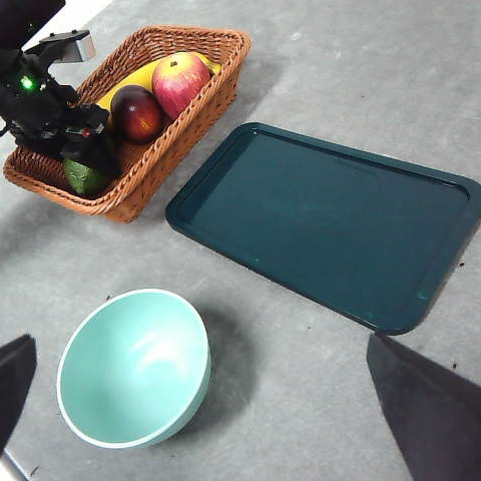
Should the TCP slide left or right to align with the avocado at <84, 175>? left
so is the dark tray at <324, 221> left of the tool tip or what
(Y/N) N
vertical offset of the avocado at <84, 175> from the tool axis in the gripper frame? down: 4.2 cm
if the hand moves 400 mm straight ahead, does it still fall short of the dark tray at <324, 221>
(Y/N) N
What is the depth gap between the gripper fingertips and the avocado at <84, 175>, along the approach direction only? about 38.0 cm
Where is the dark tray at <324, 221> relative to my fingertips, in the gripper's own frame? right: 11.3 cm, down: 6.4 cm, forward: 29.1 cm
